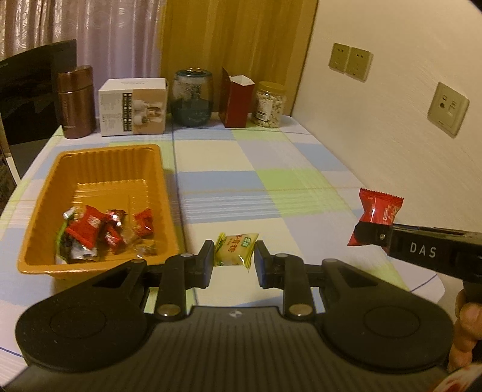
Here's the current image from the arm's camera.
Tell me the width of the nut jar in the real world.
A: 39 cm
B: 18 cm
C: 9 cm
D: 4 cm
C

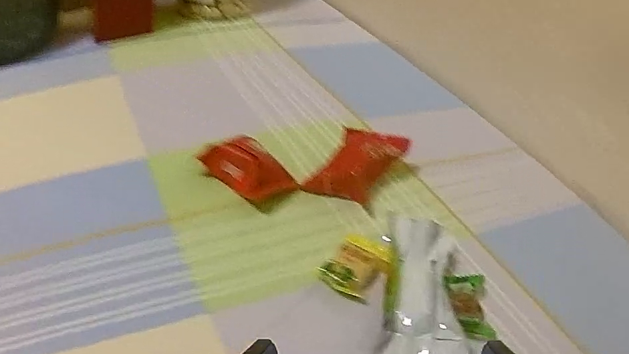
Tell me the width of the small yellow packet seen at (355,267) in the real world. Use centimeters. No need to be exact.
3 cm

